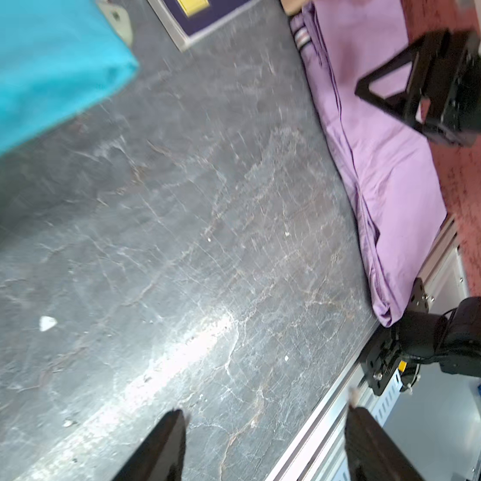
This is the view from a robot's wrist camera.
To aim at the cloth seen at [351, 35], where should the TCP go, across and up or down (inches)? No need to be exact. Reply in plain English. Answer: The move is 4 inches right and 6 inches up.
Is the gripper going to be short of the cloth seen at [351, 35] even after moving 27 inches in the direction it points? Yes or no? Answer: no
